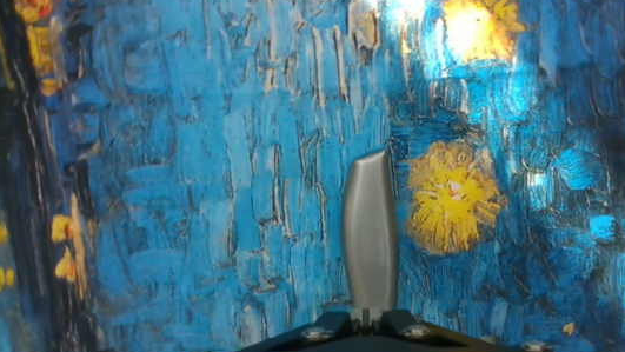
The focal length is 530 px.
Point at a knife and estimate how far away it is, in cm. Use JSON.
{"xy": [372, 234], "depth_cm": 30.9}
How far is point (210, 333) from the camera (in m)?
0.33
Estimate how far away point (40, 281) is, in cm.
32.2
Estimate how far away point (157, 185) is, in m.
0.32
